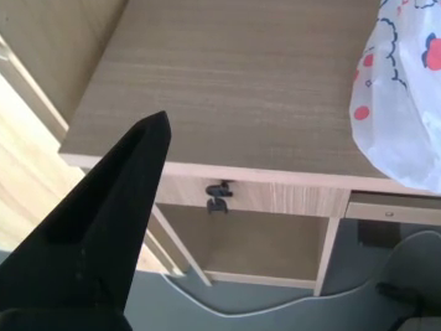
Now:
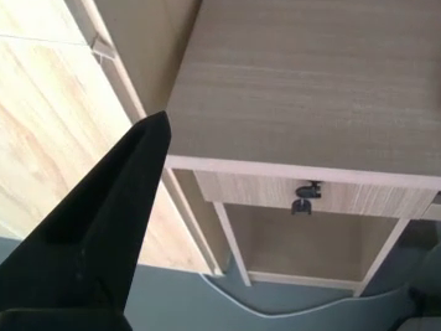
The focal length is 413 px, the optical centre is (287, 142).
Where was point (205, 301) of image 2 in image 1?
[164, 301]
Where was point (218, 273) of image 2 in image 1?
[178, 273]
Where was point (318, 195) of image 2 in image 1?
[230, 193]
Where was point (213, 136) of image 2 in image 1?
[119, 136]
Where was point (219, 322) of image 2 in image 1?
[178, 322]
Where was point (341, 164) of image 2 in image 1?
[242, 162]
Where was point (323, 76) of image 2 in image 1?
[238, 75]
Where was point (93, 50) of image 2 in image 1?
out of view
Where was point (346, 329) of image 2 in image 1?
[304, 328]
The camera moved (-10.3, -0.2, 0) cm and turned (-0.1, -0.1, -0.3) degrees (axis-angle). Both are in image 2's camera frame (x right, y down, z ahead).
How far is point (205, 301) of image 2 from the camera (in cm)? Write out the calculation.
Same point in image 1: (164, 301)
Lens distortion: small
With the camera's turn undone = (164, 301) rotated by (0.1, 0.1, 0.3) degrees = (164, 299)
Shift in x = 164 − 205 = -41 px
Pixels from centre = 164 − 287 = -123 px
Depth = (focal length × move right − pixels from centre × move ahead) / shift = (413 × (-10.3) − (-123) × 0) / (-41) = (-4253.9 − 0) / (-41) = -4253.9 / (-41) = 103.8 cm
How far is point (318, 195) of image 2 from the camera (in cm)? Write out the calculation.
Same point in image 1: (230, 193)
Lens distortion: small
With the camera's turn undone = (230, 193) rotated by (0.1, 0.1, 0.3) degrees = (230, 192)
Shift in x = 230 − 318 = -88 px
Pixels from centre = 230 − 287 = -57 px
Depth = (focal length × move right − pixels from centre × move ahead) / shift = (413 × (-10.3) − (-57) × 0) / (-88) = (-4253.9 − 0) / (-88) = -4253.9 / (-88) = 48.3 cm
